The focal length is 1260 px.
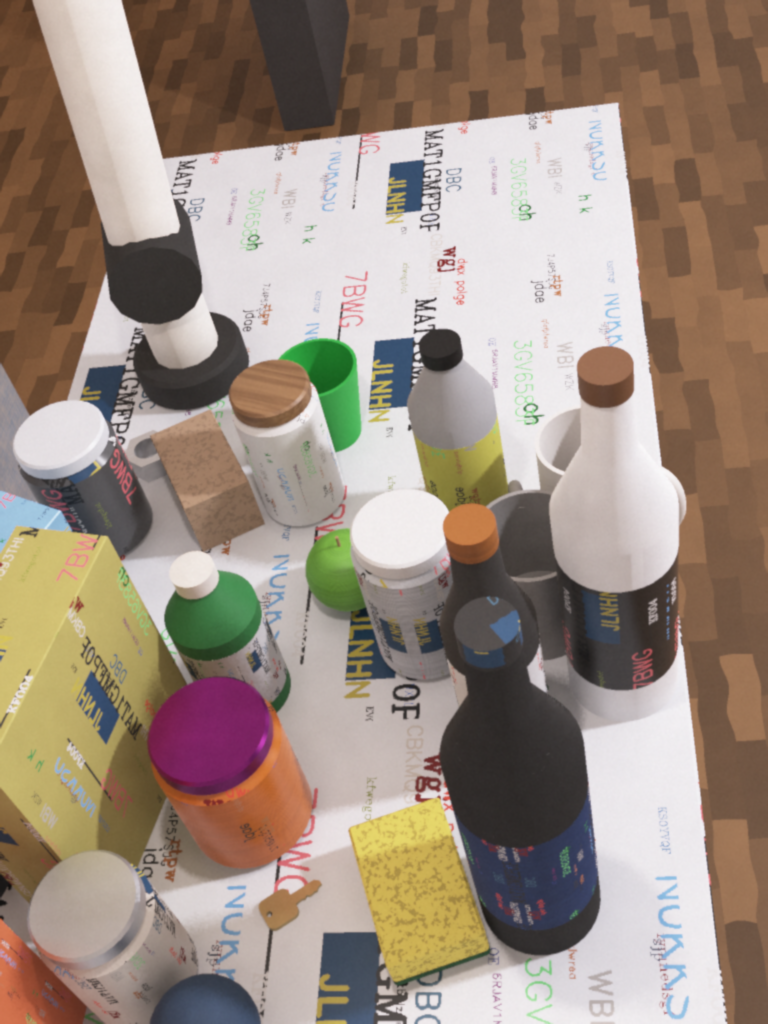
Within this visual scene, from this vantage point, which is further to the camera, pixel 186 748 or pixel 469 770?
pixel 186 748

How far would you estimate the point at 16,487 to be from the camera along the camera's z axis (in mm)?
1728

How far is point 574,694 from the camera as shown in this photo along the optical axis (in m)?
0.89

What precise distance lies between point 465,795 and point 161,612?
0.43m

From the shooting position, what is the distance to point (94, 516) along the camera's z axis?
3.279 feet

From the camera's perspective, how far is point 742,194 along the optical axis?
2.19m

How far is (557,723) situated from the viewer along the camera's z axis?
0.63 meters

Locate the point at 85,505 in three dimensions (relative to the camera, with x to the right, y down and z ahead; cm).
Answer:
(-23.4, -0.5, 98.8)

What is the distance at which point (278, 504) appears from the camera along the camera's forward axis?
1.01m

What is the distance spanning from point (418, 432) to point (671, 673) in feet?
0.81

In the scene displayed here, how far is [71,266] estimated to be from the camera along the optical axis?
2.41m

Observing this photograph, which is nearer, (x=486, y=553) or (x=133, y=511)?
(x=486, y=553)

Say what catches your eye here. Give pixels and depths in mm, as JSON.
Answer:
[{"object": "jar", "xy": [286, 442], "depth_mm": 954}]

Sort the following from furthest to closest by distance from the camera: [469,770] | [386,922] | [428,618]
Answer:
[428,618], [386,922], [469,770]

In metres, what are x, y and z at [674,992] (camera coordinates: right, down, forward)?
(0.172, 0.284, 0.746)

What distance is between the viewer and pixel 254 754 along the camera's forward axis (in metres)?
0.77

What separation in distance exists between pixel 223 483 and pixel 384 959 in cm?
40.3

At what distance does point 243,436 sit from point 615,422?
0.37m
